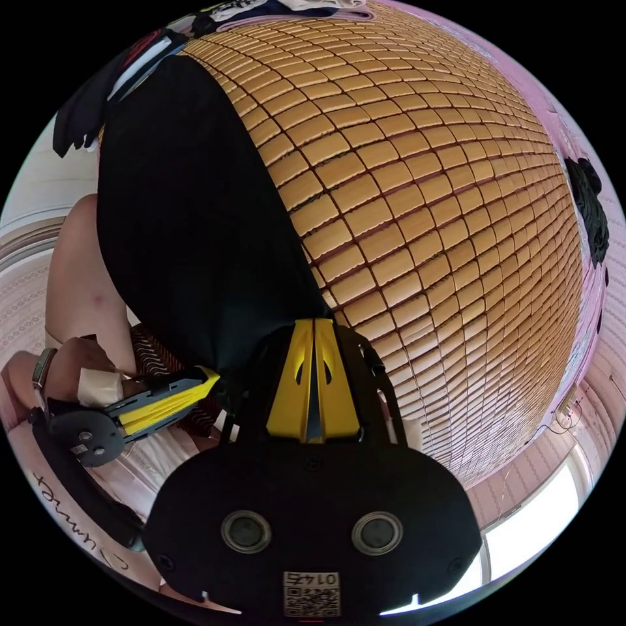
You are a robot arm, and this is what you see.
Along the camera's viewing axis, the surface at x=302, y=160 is 0.11m out.
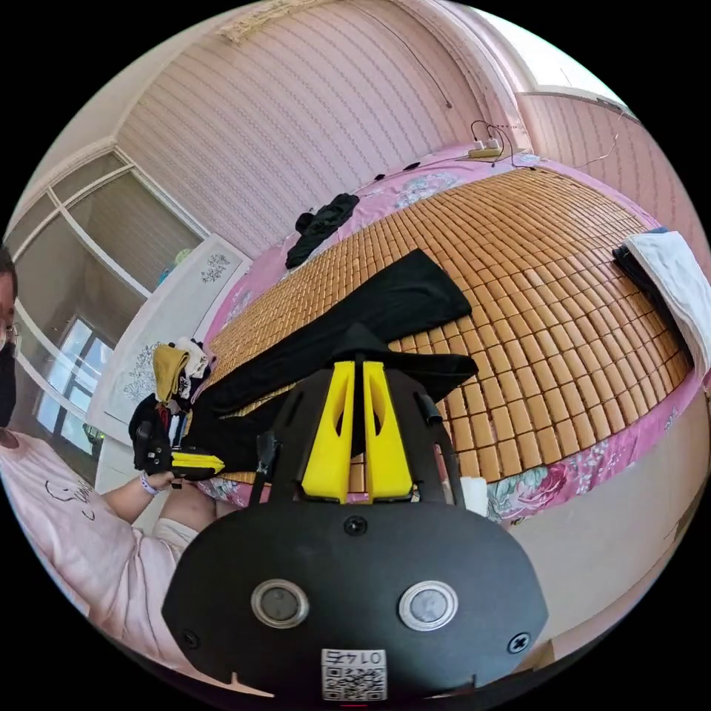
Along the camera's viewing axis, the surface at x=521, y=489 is 0.15m out.
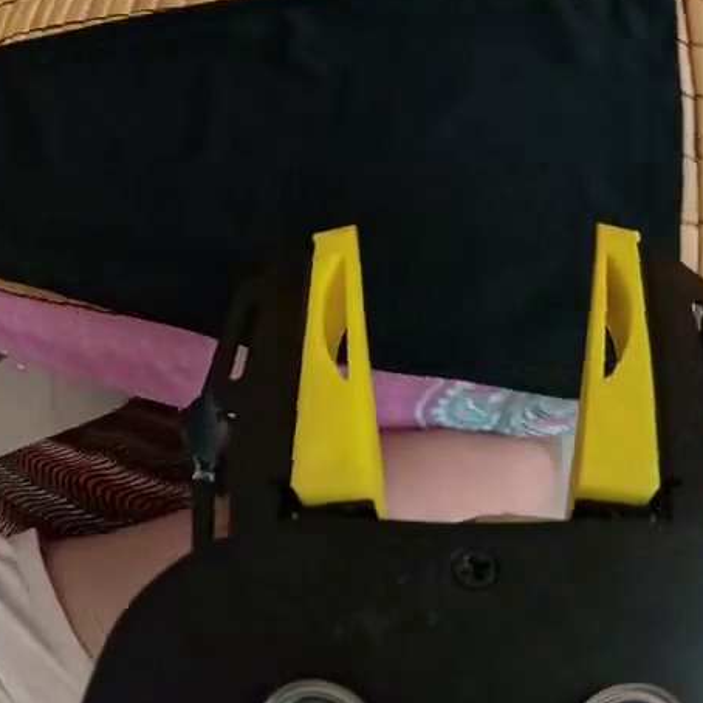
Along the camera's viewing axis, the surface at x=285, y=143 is 0.21m out.
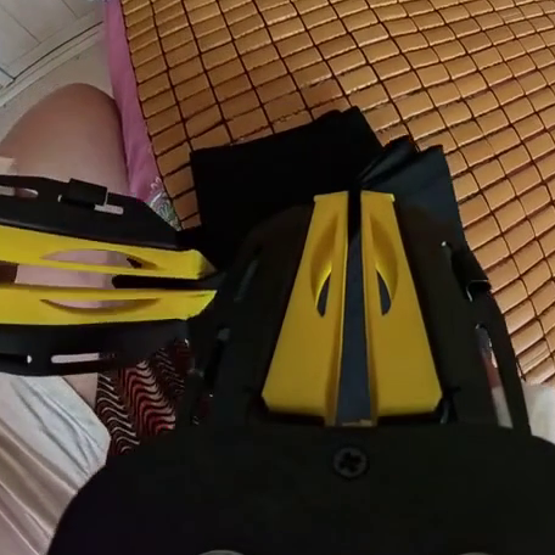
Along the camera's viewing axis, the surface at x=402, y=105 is 0.28m out.
